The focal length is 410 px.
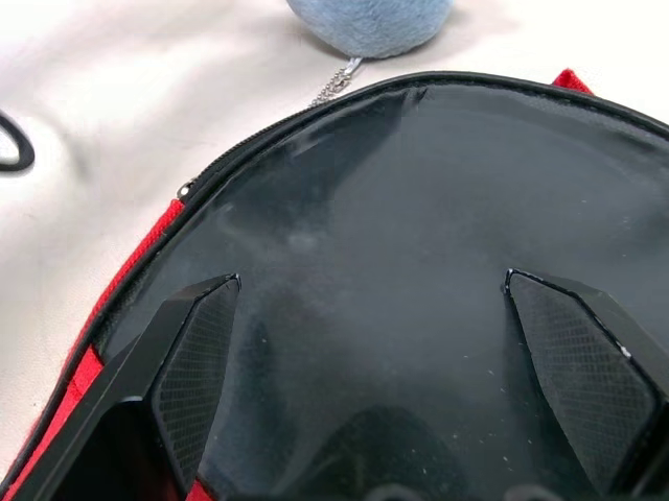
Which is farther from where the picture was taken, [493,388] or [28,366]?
[28,366]

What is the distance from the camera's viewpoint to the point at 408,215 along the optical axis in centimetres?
12.4

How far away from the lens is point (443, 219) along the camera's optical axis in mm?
122

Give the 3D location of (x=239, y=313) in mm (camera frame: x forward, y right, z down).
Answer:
(113, -24, 17)

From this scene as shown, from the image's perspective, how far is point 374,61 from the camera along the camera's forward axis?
199 millimetres

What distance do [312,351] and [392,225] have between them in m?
0.044

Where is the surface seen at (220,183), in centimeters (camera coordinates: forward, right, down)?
(13.4, -3.5, -2.2)

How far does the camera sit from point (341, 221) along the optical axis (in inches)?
4.96

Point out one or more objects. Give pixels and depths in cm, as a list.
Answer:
- paddle (417,261): 11.6 cm

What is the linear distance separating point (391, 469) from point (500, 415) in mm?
27

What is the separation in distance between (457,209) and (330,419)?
0.230ft

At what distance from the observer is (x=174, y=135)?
7.81 inches

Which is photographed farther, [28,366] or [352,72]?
[352,72]

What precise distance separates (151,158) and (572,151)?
0.173 meters

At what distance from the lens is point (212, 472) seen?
0.090 metres

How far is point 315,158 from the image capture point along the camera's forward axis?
13.9 centimetres

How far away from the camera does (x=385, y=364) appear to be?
0.101m

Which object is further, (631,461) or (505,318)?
(505,318)
